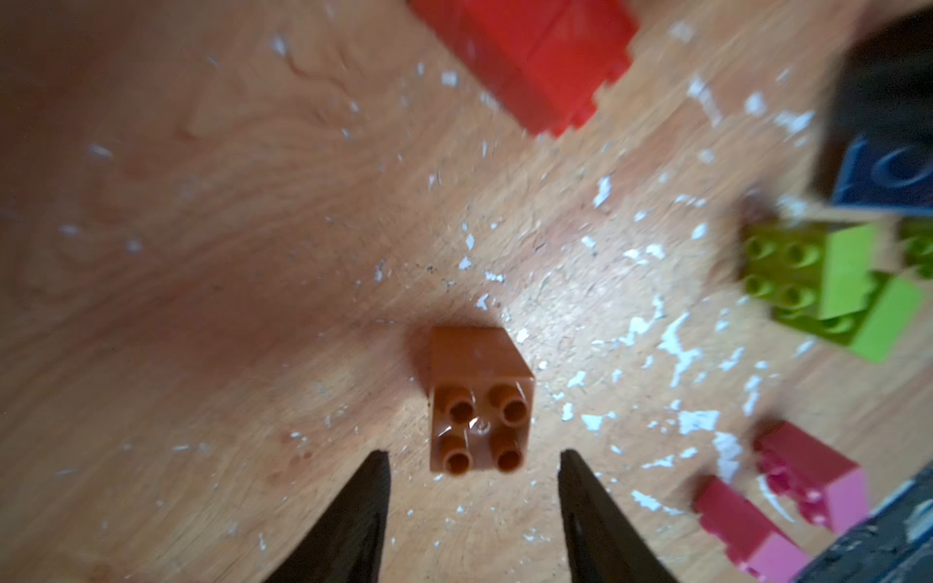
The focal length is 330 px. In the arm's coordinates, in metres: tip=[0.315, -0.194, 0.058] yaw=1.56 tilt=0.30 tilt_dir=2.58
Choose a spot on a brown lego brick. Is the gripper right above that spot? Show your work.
Brown lego brick: at (481, 395)
Spot straight below the gripper: (469, 455)
Error right in the image ≈ 0.005 m
Error up in the image ≈ 0.017 m
Image right, in the arm's axes = (cos(yaw), sin(yaw)) = (cos(1.56), sin(1.56)) = (0.011, 1.000)
Image up, in the arm's axes = (-sin(yaw), cos(yaw)) = (-1.000, 0.011)
Move = error right × image right + error up × image up = 0.005 × (0.011, 1.000) + 0.017 × (-1.000, 0.011) = (-0.017, 0.005) m
New position = tip + move = (0.315, -0.194) + (-0.017, 0.005) = (0.298, -0.189) m
Length of the move = √((-0.017)² + 0.005²) = 0.018 m
Lined up (within 0.02 m)? 0.018 < 0.02, so yes
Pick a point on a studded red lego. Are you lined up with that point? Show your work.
Studded red lego: at (811, 474)
Spot straight below the gripper: (469, 455)
Error right in the image ≈ 0.165 m
Error up in the image ≈ -0.046 m
Image right, in the arm's axes = (cos(yaw), sin(yaw)) = (cos(1.56), sin(1.56)) = (0.011, 1.000)
Image up, in the arm's axes = (-sin(yaw), cos(yaw)) = (-1.000, 0.011)
Move = error right × image right + error up × image up = 0.165 × (0.011, 1.000) + (-0.046) × (-1.000, 0.011) = (0.048, 0.164) m
New position = tip + move = (0.315, -0.194) + (0.048, 0.164) = (0.363, -0.030) m
Length of the move = √(0.048² + 0.164²) = 0.171 m
Lined up (within 0.02 m)? 0.171 ≥ 0.02, so no
